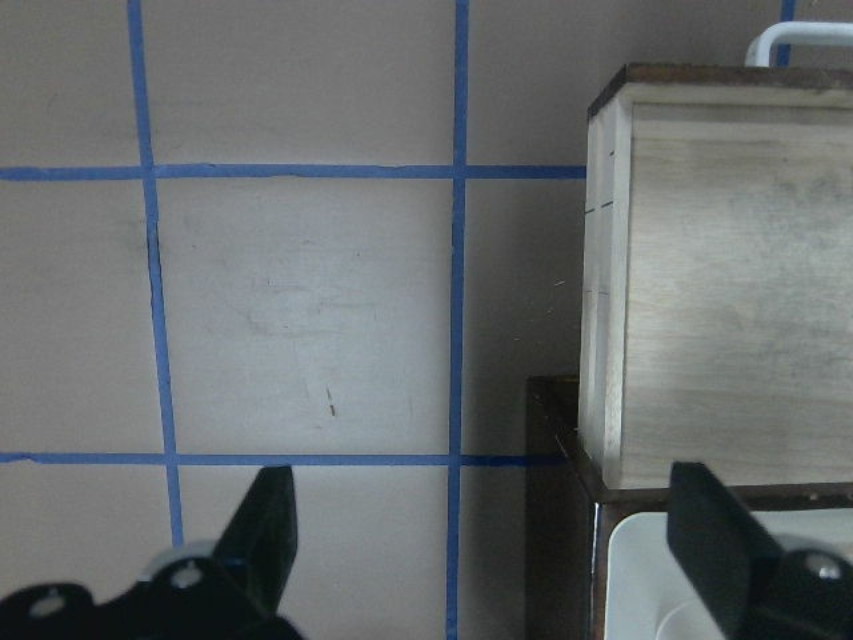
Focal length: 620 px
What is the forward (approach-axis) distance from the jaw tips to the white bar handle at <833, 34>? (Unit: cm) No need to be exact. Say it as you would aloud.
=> Twenty-two centimetres
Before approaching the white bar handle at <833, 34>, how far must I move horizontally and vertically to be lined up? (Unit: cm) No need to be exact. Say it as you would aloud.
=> Right twenty centimetres and up fifteen centimetres
